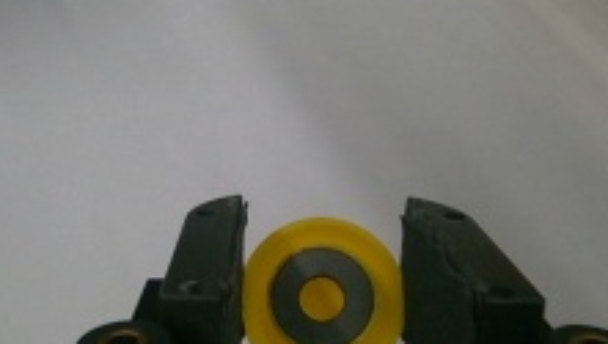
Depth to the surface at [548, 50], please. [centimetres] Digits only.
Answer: 21.6
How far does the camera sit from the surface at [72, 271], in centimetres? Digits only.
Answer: 17.8
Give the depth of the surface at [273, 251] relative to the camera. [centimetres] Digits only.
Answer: 8.7
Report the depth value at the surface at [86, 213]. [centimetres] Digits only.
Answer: 18.9
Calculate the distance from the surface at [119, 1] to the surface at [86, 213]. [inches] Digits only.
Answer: 3.9
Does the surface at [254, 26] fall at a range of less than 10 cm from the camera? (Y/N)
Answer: N
